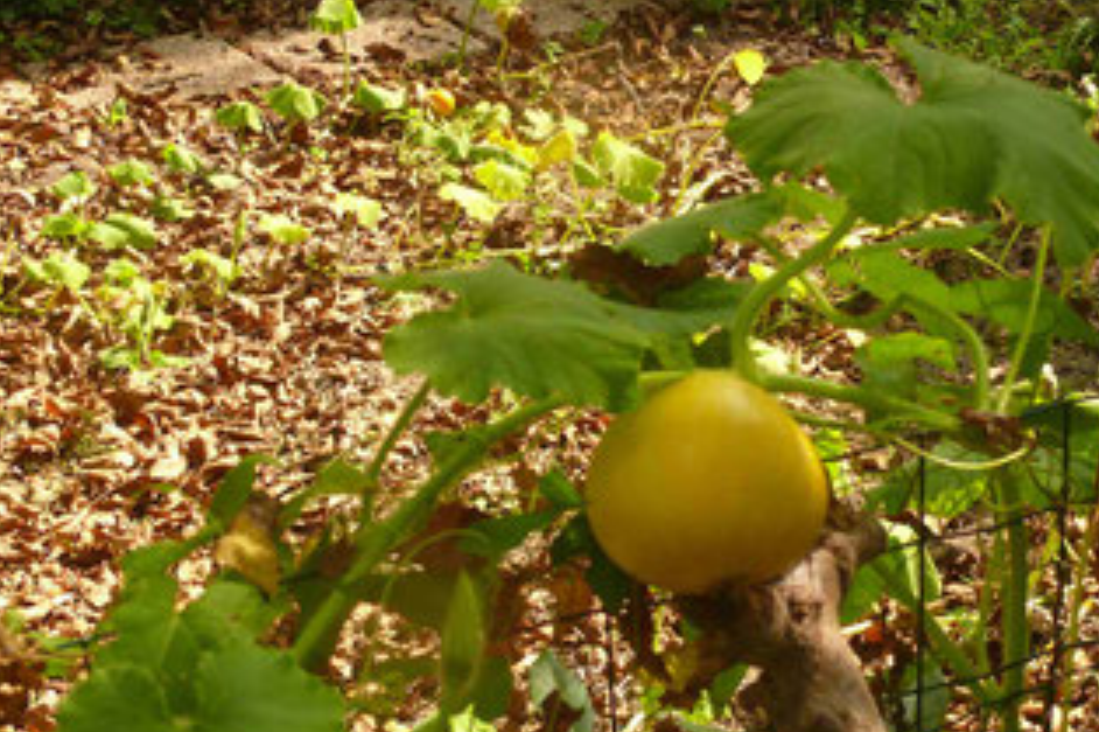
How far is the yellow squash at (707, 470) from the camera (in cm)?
122.5
